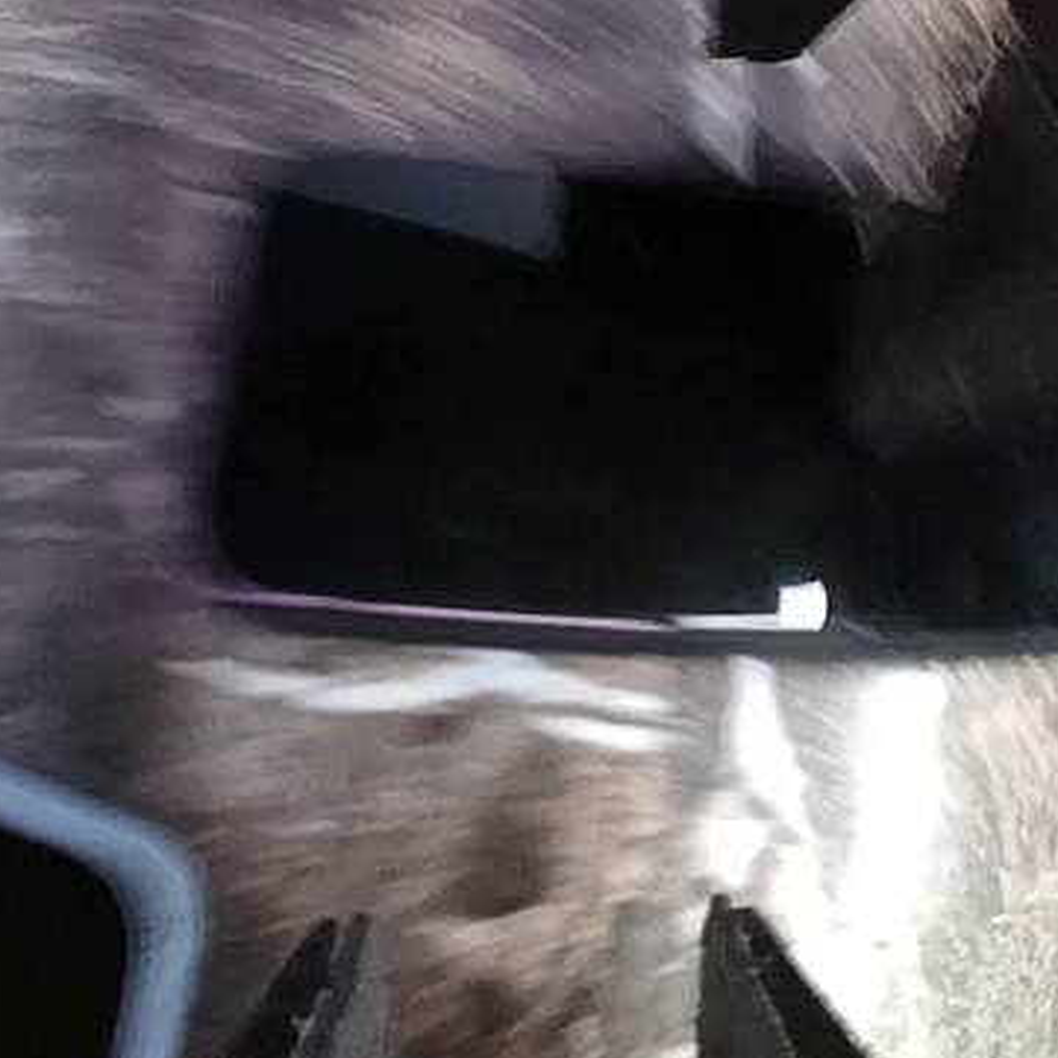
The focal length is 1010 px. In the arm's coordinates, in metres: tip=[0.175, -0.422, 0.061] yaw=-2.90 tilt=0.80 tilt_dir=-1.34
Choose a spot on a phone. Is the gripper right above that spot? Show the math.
Phone: pixel (530, 407)
Spot straight below the gripper: (537, 920)
Gap right in the picture ≈ 0.000 m
Gap up in the picture ≈ 0.075 m
Picture right, in the arm's axes = (cos(yaw), sin(yaw)) = (cos(-2.90), sin(-2.90)) = (-0.971, -0.239)
Picture up, in the arm's axes = (-sin(yaw), cos(yaw)) = (0.239, -0.971)
Move = gap right × picture right + gap up × picture up = 0.000 × (-0.971, -0.239) + 0.075 × (0.239, -0.971) = (0.018, -0.073) m
New position = tip + move = (0.175, -0.422) + (0.018, -0.073) = (0.193, -0.495) m
Length of the move = √(0.018² + (-0.073)²) = 0.075 m
Lined up (within 0.02 m)? 0.075 ≥ 0.02, so no
